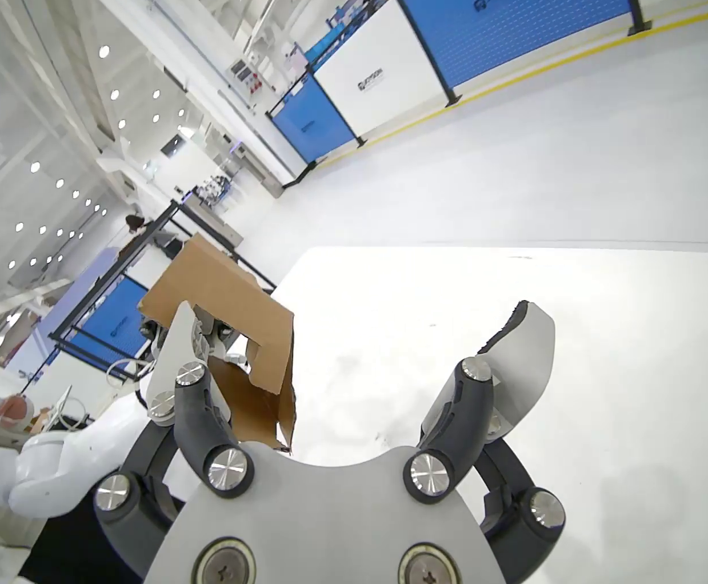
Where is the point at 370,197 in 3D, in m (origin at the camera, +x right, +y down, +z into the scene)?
(0.124, -0.863, 2.513)

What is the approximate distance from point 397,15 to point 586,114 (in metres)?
1.936

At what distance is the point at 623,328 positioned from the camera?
251 millimetres

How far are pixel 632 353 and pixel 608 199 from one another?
1159mm

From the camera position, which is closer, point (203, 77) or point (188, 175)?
point (203, 77)

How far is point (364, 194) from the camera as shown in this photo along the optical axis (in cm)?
265.4

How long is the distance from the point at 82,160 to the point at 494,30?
249.70 inches

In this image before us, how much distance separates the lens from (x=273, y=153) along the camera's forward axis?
3940 mm

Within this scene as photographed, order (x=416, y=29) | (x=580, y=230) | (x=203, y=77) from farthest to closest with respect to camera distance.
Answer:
(x=203, y=77) → (x=416, y=29) → (x=580, y=230)

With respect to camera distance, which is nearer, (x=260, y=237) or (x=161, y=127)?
(x=260, y=237)

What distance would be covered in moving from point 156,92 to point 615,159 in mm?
6194

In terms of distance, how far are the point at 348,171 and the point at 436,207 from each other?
80.36 inches

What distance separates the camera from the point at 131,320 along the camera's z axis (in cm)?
312.8

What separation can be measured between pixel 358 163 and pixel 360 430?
348.1cm

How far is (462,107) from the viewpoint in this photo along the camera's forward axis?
7.982 ft

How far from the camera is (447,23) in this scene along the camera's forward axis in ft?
6.880

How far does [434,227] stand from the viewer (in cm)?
164.5

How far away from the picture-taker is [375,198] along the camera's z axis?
2431 mm

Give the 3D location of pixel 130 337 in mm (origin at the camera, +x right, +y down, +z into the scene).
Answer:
(-2699, 554, 3116)

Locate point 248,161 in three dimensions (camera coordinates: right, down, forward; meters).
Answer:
(-1.674, -2.020, 4.110)

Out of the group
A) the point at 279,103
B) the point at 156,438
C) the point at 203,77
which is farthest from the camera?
the point at 279,103

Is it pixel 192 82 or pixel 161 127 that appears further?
pixel 161 127

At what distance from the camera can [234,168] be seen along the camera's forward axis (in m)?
4.758
